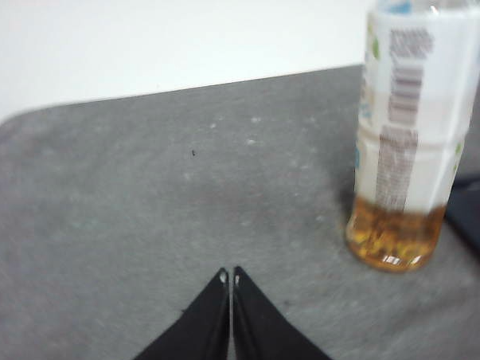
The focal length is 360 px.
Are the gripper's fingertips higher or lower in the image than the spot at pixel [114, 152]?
Lower
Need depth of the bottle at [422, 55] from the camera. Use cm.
18.3 cm
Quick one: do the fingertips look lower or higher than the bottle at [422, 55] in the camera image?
Lower
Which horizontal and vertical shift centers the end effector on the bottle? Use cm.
Right 9.6 cm; up 7.1 cm
